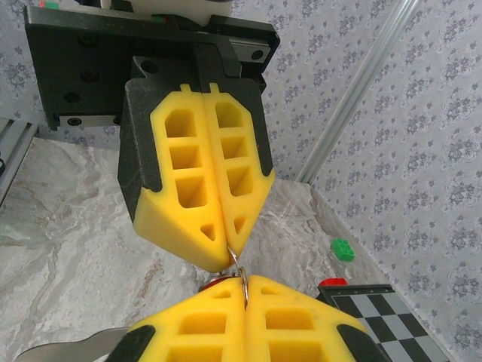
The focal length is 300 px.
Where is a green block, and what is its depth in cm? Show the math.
Location: (342, 249)
Edges: (335, 239), (349, 261)
Size in the image = sqrt((349 - 335)**2 + (261 - 239)**2) = 26 px
Actual size ~ 5.5 cm
Depth = focal length * actual size / size in the image = 300 * 5.5 / 26 = 63.5 cm
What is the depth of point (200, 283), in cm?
44.1
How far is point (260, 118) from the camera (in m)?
0.120
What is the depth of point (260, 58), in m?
0.151
